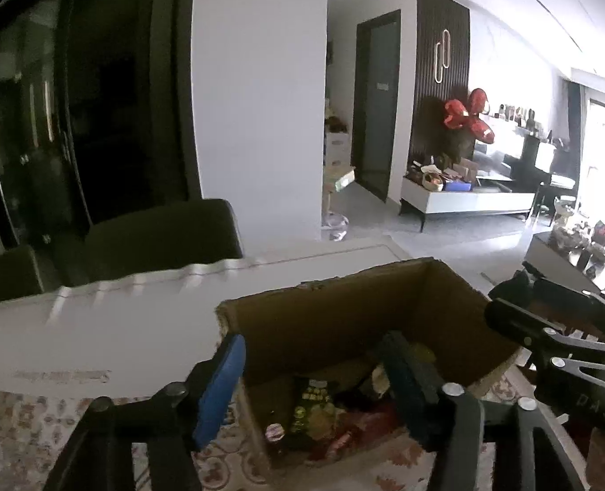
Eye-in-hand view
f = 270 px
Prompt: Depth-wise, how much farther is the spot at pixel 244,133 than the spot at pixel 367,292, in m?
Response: The spot at pixel 244,133 is 0.871 meters farther back.

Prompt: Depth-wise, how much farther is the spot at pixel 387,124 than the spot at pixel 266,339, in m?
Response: The spot at pixel 387,124 is 2.351 meters farther back.

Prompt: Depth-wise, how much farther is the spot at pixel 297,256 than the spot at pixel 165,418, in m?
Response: The spot at pixel 297,256 is 0.507 meters farther back.

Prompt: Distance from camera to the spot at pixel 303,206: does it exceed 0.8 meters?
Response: Yes.

